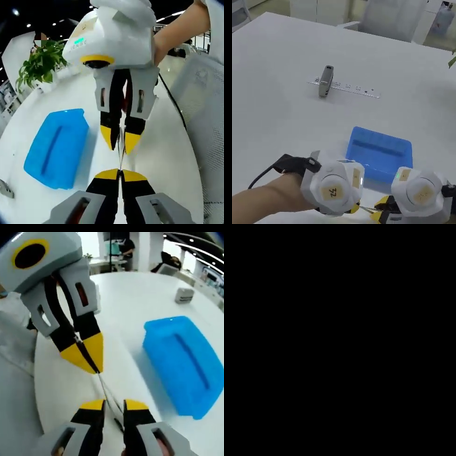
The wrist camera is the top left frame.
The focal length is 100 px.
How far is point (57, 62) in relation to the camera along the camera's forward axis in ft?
1.52

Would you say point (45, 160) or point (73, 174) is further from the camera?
point (45, 160)

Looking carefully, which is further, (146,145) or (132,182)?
(146,145)

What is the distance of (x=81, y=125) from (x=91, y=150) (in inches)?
2.40

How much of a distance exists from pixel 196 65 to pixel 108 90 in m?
0.23

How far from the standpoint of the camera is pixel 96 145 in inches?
7.75

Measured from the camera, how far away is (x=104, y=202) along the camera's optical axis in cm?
4.5

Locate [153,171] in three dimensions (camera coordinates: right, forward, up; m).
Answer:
(0.068, 0.132, -0.099)

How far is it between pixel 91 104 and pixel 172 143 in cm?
25.0

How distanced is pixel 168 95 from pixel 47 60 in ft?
1.94

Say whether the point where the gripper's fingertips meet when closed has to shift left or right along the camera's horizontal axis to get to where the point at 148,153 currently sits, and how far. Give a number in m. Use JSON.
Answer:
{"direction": "right", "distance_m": 0.051}

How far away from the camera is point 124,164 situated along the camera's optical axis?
0.506ft

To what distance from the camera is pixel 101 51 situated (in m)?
0.06

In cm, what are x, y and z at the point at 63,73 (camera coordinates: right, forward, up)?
(-46.8, 80.7, 37.2)

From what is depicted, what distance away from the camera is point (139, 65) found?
0.08 metres

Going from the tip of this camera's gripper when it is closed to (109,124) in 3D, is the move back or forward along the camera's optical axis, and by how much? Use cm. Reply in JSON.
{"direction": "forward", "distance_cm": 3.6}

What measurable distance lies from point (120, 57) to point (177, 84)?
0.26 m

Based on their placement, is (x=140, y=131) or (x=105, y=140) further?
(x=105, y=140)

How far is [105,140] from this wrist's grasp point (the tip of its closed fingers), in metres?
0.06

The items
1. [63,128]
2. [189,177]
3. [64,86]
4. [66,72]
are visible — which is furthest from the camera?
[66,72]

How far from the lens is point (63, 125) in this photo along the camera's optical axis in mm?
257

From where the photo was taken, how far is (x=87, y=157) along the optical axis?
0.18m

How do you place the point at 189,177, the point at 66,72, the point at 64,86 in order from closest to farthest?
the point at 189,177 → the point at 64,86 → the point at 66,72

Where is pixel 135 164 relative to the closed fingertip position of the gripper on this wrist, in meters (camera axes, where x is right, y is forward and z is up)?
(0.025, 0.040, -0.023)

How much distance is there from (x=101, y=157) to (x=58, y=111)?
157 mm

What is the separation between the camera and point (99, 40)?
2.03 inches

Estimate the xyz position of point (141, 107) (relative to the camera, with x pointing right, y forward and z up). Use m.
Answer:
(0.034, 0.113, 0.006)
